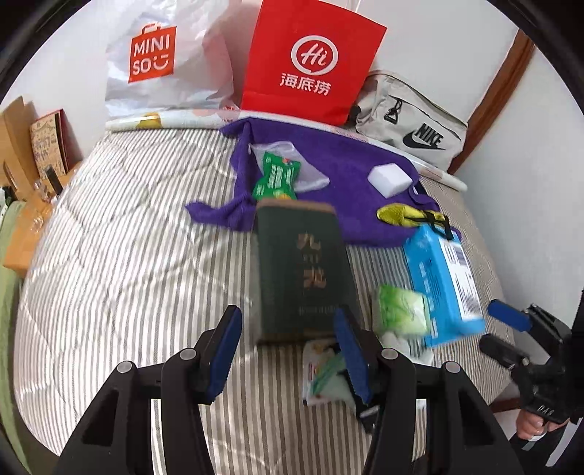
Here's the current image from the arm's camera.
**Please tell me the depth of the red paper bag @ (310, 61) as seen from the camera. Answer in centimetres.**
About 29.5 centimetres from the camera.

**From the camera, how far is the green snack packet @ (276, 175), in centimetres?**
About 28.6 centimetres from the camera.

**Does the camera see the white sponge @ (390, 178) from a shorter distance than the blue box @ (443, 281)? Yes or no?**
No

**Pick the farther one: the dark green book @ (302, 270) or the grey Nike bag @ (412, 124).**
The grey Nike bag, by depth.

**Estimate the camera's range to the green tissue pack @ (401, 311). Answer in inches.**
The camera is 8.6 inches from the green tissue pack @ (401, 311).

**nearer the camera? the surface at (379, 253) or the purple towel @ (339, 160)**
The surface at (379, 253) sits closer.

